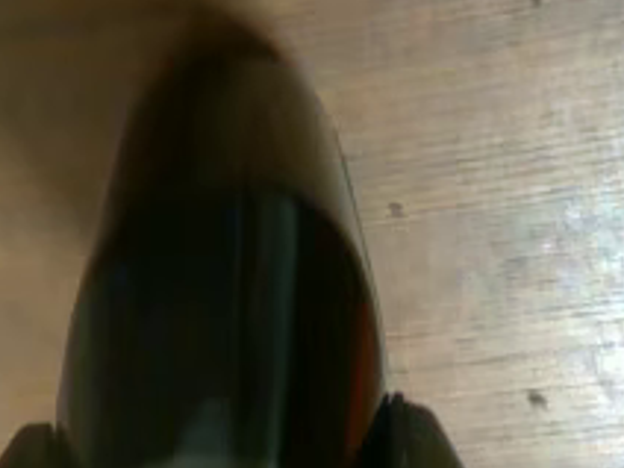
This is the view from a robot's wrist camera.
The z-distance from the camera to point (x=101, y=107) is 5.9 in.
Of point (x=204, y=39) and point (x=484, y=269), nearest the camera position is point (x=204, y=39).
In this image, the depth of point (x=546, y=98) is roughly 6.1 in.
